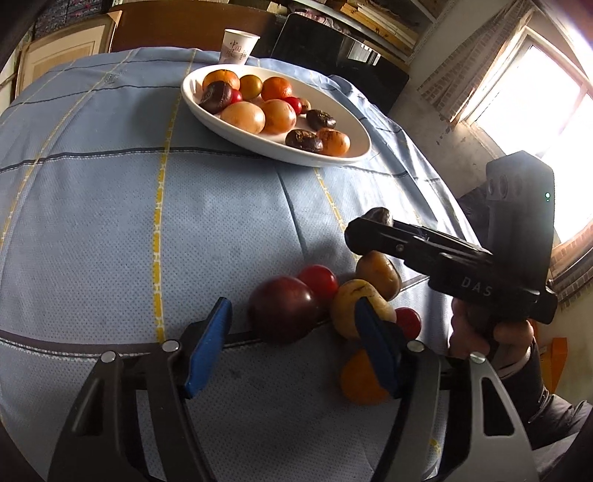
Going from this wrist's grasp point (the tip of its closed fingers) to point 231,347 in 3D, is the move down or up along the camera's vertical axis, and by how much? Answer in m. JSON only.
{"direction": "down", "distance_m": 0.025}

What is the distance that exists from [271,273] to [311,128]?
22.4 centimetres

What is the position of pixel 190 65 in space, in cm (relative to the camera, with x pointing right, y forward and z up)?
(-19.8, 30.4, 34.4)

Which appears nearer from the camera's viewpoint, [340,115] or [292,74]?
[340,115]

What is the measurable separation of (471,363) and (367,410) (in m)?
0.10

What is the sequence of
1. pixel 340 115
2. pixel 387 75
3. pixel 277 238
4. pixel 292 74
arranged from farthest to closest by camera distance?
pixel 387 75 > pixel 292 74 > pixel 340 115 > pixel 277 238

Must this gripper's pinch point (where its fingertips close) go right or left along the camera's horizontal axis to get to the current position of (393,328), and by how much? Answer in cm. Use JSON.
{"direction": "right", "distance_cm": 4.1}

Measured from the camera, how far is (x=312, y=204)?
0.21m

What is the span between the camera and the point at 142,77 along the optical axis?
22.9 centimetres

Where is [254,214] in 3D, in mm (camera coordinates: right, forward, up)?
(-30, 176, 24)

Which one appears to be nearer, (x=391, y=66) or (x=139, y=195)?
(x=139, y=195)

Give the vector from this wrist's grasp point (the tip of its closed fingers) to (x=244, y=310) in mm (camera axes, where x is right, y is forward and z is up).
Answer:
(-30, 5, -6)

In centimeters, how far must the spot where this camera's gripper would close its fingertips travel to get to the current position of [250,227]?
6.9

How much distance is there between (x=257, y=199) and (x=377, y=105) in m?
1.62

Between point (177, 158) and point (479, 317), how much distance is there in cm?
28.4

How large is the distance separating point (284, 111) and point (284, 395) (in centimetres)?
25.6

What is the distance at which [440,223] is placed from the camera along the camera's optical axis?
1.053 ft

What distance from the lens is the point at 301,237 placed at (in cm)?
18.4

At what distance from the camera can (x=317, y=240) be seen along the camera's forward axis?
0.624ft

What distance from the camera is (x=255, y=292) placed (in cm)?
11.7

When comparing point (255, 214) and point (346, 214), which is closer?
point (255, 214)

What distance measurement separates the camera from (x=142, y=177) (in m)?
0.15

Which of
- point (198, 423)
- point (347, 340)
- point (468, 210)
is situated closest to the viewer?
point (198, 423)

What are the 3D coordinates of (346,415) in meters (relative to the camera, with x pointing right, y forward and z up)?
(0.035, 0.117, -0.113)

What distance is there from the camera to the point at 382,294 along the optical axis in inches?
6.14

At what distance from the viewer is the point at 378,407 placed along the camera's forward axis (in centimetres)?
12.6

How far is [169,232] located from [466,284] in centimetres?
18.4
